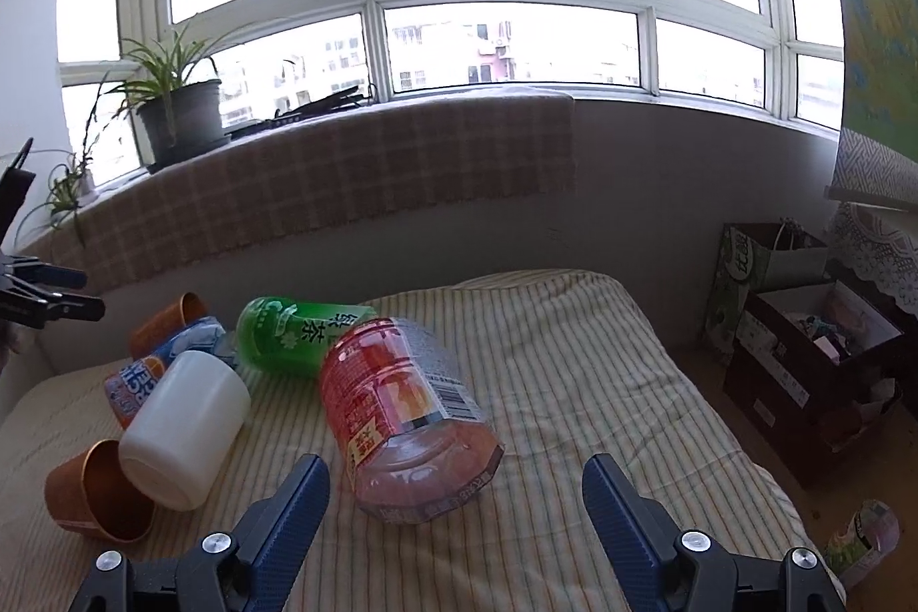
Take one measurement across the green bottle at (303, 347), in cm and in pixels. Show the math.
Physical size ≈ 5.8 cm
Edges: (301, 376), (308, 303)
Size in the image = √((308 − 301)² + (376 − 303)²) = 73 px
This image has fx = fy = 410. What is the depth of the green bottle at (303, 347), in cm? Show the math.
Depth = focal length × physical size ÷ size in the image = 410 × 5.8 ÷ 73 = 32.6 cm
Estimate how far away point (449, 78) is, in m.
1.031
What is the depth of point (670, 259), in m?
0.586
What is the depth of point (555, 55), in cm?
102.0
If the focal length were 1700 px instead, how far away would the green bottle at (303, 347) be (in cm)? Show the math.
Depth = focal length × physical size ÷ size in the image = 1700 × 5.8 ÷ 73 = 135.1 cm
